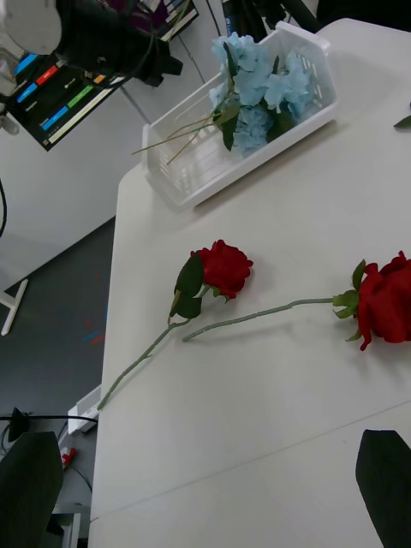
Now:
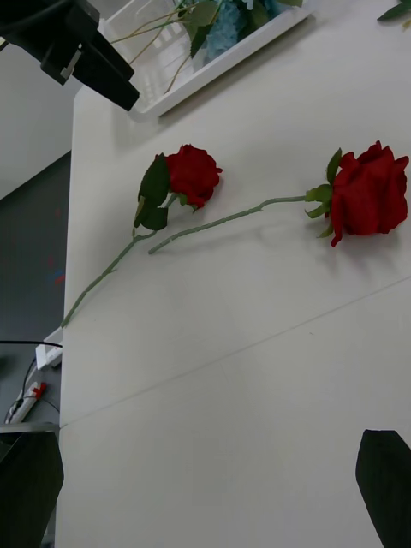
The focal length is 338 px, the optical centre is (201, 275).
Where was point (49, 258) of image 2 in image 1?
[87, 319]
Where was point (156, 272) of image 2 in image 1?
[189, 361]
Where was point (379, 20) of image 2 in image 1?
[396, 127]
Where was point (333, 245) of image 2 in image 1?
[362, 349]
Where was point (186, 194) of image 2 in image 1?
[218, 287]
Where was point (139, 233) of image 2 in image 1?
[174, 321]
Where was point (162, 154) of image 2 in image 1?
[197, 251]
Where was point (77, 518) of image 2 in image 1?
out of view
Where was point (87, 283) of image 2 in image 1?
[124, 366]
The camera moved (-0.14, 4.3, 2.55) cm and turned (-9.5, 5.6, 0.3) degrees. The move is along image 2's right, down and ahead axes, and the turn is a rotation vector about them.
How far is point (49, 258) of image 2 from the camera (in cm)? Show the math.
Same point in image 1: (87, 319)
Lens distortion: small
With the camera's turn undone = (87, 319) rotated by (9.5, -5.6, -0.3) degrees = (50, 264)
Parallax in y = 264 - 258 = 6 px, too small to triangulate
Depth by eye ~ 204.7 cm
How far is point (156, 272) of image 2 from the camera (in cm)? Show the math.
Same point in image 1: (189, 361)
Lens distortion: small
With the camera's turn undone = (189, 361) rotated by (9.5, -5.6, -0.3) degrees = (157, 304)
Parallax in y = 304 - 272 = 32 px
Pixels from centre = 304 - 275 = 29 px
Depth = (focal length * move down - pixels from centre * move ahead) / parallax = (338 * 4.3 - 29 * 2.55) / 32 = (1453.4 - 73.95) / 32 = 1379.45 / 32 = 43.1 cm
